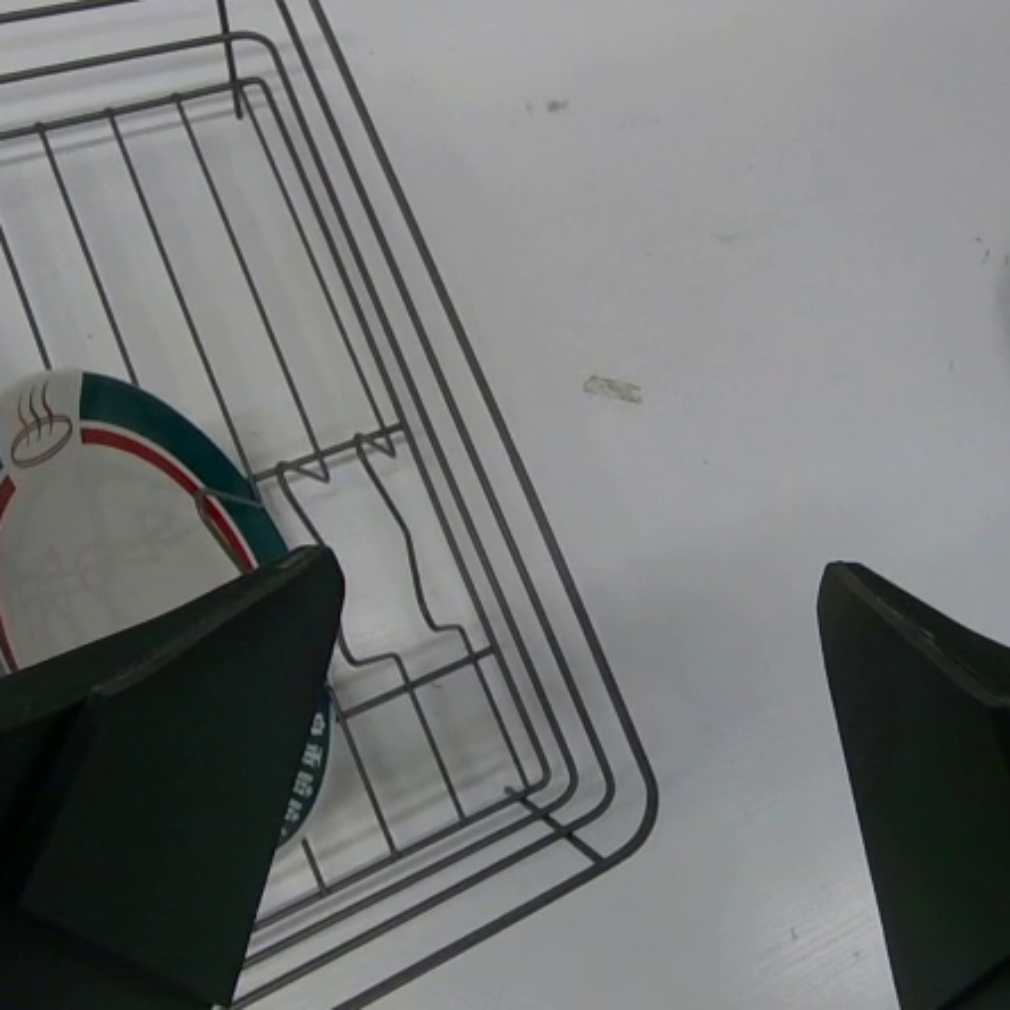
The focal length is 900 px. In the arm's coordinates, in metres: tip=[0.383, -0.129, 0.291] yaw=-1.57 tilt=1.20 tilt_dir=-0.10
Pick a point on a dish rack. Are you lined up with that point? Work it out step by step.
Dish rack: pixel (144, 187)
Spot straight below the gripper: (451, 684)
Offset right in the image ≈ -0.162 m
Offset up in the image ≈ 0.229 m
Image right, in the arm's axes = (cos(yaw), sin(yaw)) = (cos(-1.57), sin(-1.57)) = (0.001, -1.000)
Image up, in the arm's axes = (-sin(yaw), cos(yaw)) = (1.000, 0.001)
Move = offset right * image right + offset up * image up = -0.162 * (0.001, -1.000) + 0.229 * (1.000, 0.001) = (0.229, 0.162) m
New position = tip + move = (0.383, -0.129) + (0.229, 0.162) = (0.612, 0.033) m
Length of the move = sqrt(0.229^2 + 0.162^2) = 0.281 m
Lined up (within 0.02 m)? 0.281 >= 0.02, so no
